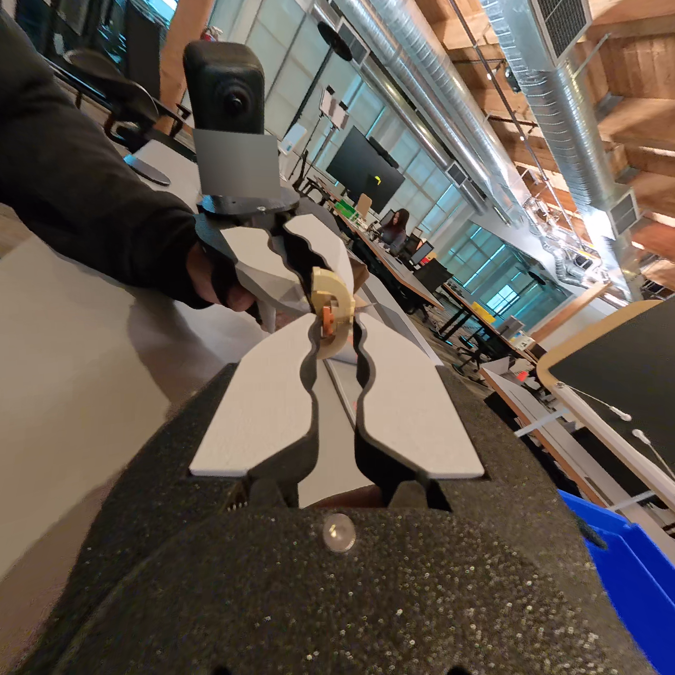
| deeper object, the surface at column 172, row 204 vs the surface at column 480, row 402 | The surface at column 172, row 204 |
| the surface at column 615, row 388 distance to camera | 0.46 m |
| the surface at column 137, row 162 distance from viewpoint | 0.48 m |
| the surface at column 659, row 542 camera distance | 1.25 m |
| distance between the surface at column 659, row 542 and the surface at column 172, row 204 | 2.13 m |
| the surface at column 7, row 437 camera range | 0.14 m |
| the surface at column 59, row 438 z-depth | 0.16 m |
